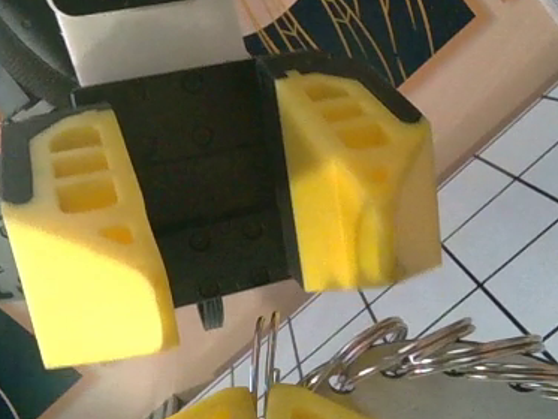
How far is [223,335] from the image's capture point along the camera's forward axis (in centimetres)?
81.5

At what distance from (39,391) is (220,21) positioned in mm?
797

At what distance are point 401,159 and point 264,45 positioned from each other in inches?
24.48

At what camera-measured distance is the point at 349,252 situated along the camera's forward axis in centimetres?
12.2

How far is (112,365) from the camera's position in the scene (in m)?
0.818

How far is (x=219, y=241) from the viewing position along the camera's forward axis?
0.175 meters

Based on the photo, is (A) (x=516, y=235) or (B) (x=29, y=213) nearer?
(B) (x=29, y=213)

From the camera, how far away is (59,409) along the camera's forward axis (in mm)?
833

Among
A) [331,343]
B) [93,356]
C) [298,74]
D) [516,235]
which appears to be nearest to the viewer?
[93,356]

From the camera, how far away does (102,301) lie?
0.322 feet

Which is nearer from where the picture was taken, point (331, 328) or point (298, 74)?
point (298, 74)

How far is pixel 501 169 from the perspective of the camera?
0.642m

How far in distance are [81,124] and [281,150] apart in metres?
0.051

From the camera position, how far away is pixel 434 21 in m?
0.716

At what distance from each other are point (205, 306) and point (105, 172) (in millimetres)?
74

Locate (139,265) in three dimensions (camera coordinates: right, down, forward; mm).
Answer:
(-22, 9, 93)

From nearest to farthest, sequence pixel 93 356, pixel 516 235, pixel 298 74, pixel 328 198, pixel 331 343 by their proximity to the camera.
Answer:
pixel 93 356 → pixel 328 198 → pixel 298 74 → pixel 516 235 → pixel 331 343

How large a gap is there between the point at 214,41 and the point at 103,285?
0.093 m

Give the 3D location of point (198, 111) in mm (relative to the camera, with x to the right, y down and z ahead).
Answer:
(-23, -27, 164)

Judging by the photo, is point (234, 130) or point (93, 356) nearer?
point (93, 356)

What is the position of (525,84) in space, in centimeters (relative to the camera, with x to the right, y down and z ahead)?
(30.7, -15.6, 74.8)

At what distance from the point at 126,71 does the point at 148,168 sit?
0.028 metres

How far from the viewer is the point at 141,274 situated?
0.093 m
